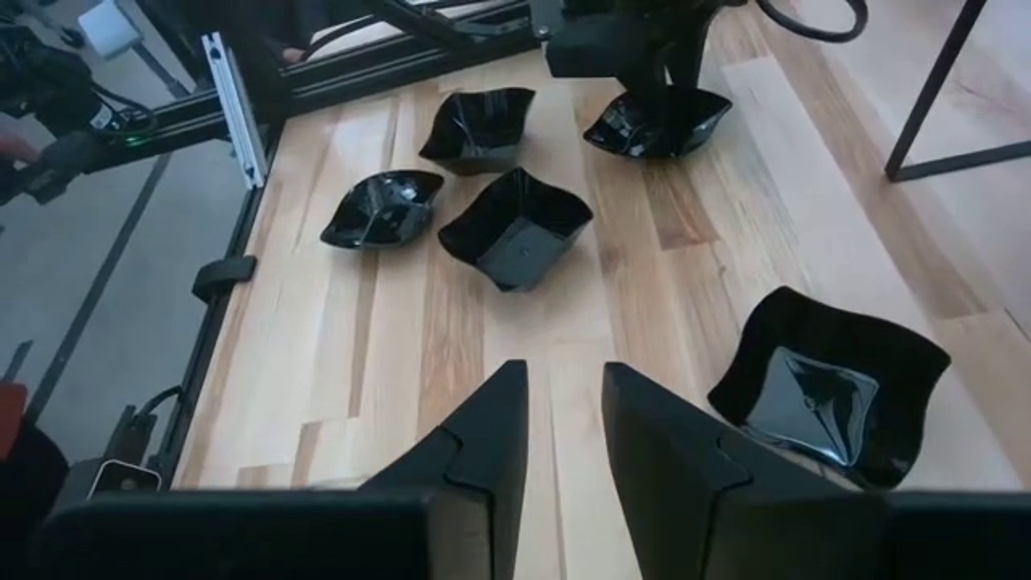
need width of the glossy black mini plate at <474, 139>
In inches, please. 3.1 in
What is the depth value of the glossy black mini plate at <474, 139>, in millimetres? 456 mm
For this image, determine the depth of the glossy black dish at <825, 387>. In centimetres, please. 28.6 cm
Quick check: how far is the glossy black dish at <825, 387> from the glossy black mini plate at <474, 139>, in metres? 0.326 m
